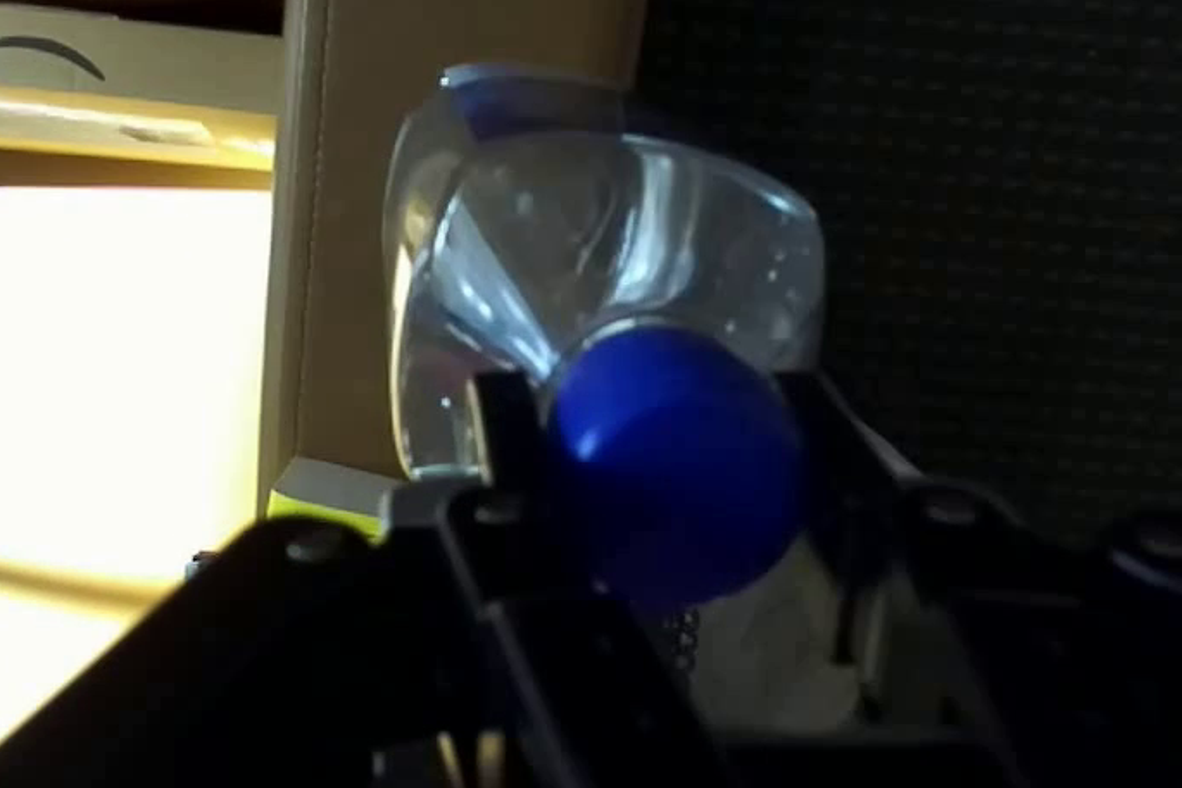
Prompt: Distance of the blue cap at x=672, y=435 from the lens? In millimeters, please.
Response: 145

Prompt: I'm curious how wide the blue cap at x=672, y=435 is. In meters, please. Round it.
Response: 0.03

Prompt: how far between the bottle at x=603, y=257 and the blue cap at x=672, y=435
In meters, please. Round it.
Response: 0.04

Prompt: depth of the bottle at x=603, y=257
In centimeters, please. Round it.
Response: 18

